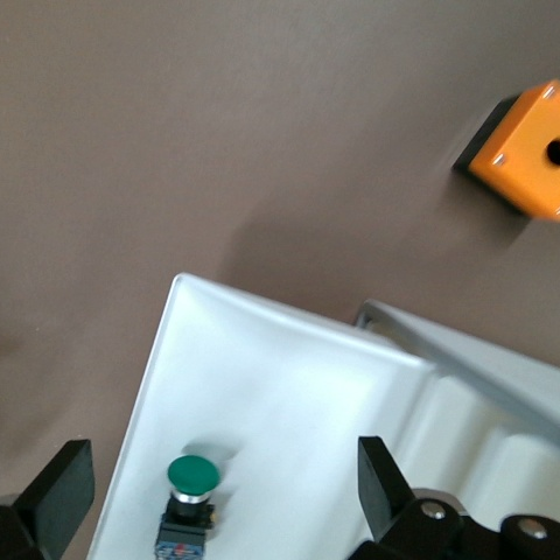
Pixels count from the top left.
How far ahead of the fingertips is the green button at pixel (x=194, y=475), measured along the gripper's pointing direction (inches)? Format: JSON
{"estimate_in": 5.6}

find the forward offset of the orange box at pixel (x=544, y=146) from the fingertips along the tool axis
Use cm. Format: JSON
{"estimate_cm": 18.2}

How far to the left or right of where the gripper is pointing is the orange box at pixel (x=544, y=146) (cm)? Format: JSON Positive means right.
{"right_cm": 22.6}

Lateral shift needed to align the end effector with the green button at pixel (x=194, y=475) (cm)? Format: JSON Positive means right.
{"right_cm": -3.0}

